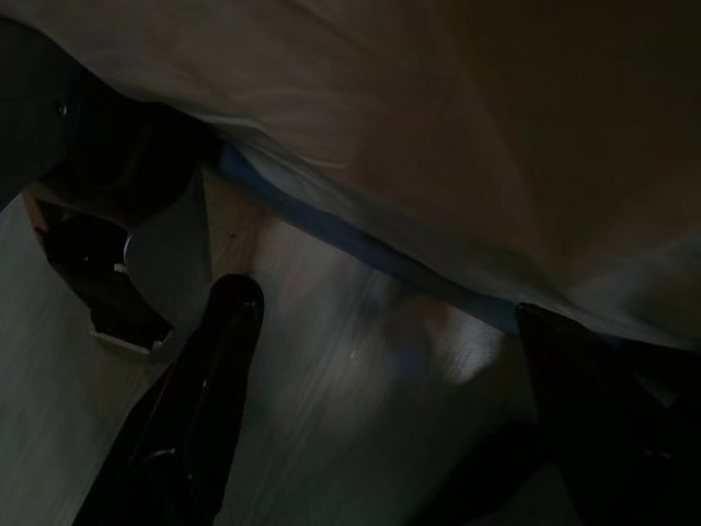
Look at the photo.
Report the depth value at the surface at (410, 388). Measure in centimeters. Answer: 52.7 cm
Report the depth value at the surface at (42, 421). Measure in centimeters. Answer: 58.8 cm
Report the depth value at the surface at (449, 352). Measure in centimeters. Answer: 51.8 cm
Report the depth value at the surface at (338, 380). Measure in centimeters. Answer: 54.4 cm
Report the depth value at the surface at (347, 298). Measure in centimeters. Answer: 54.4 cm
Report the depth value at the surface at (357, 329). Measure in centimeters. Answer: 54.1 cm
